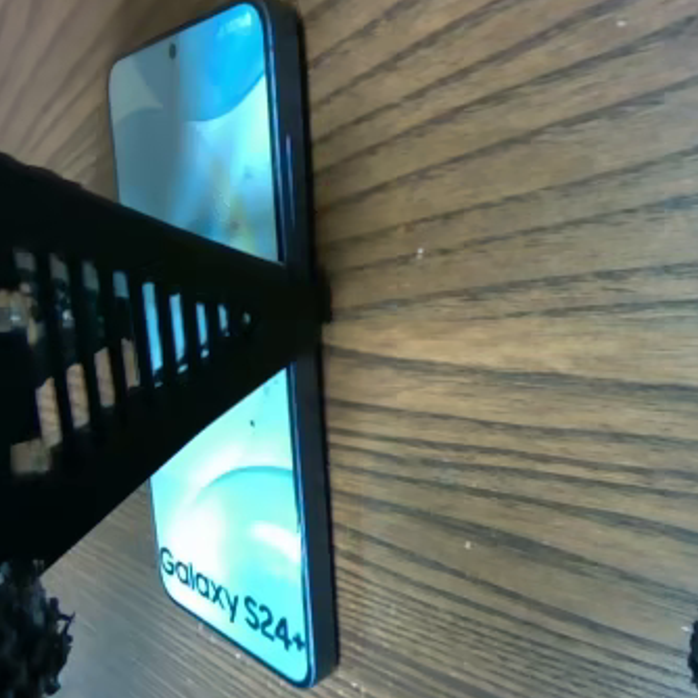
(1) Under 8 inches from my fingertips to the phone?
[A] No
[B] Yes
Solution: B
